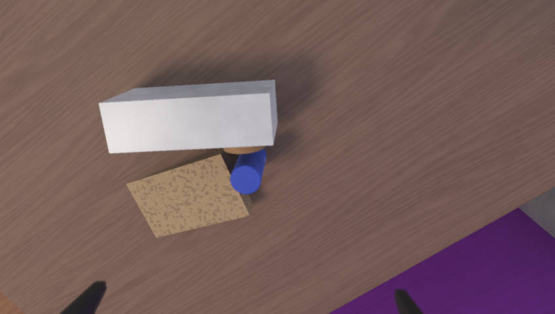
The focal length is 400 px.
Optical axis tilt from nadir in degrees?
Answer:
19 degrees
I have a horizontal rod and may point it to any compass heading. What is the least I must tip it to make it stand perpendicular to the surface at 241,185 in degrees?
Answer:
90 degrees
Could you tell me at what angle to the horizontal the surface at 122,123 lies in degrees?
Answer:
0 degrees
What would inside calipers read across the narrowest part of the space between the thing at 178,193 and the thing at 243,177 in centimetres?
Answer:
1 cm
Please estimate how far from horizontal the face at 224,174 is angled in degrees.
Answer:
14 degrees
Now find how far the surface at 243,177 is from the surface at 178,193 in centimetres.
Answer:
11 cm
